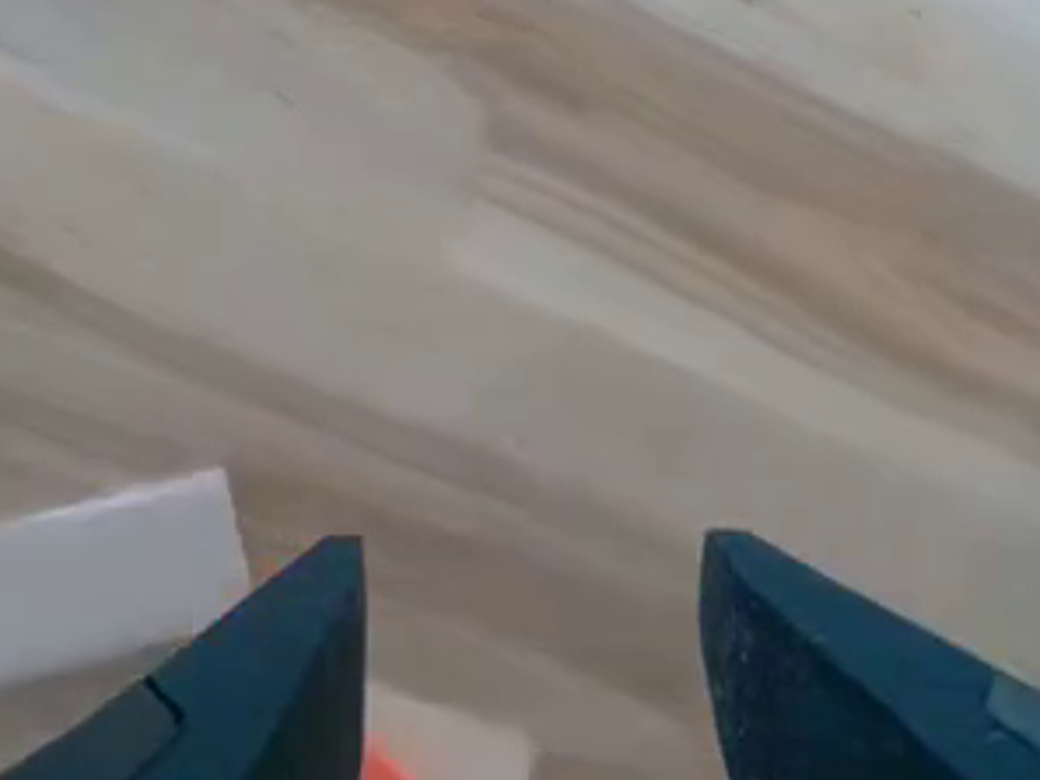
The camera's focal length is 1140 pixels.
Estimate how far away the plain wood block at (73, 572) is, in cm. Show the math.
Actual size ≈ 3.0 cm
Edge pixels: (58, 511), (96, 663)
Apparent size = √((96 - 58)² + (663 - 511)²) = 157 px
Distance from the camera = focal length × actual size / apparent size = 1140 × 3.0 / 157 = 21.8 cm
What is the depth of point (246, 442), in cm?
23.8
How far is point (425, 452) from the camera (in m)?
0.24
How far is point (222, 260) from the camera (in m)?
0.24
